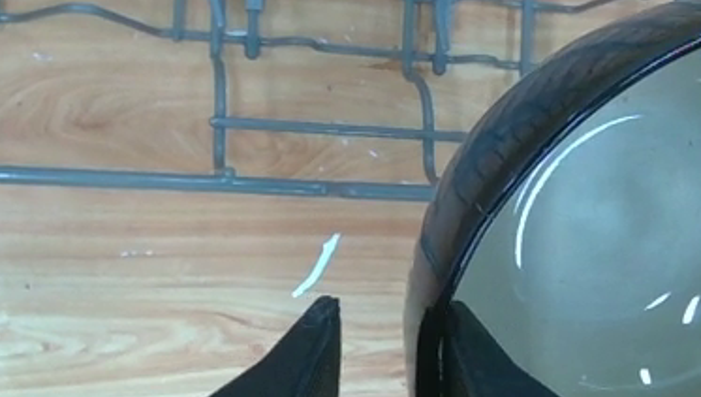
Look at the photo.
- For this image, is the camera closer to the spot at column 361, row 264 or not, when compared with the spot at column 568, row 296? Format: JSON
- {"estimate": false}
- Tell me how far it is between the spot at column 568, row 296 and the spot at column 265, row 251. I need it in inches. Format: JSON
- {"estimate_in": 7.9}
- closer one? the spot at column 265, row 251 / the spot at column 611, row 364
Format: JSON
- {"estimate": "spot at column 611, row 364"}
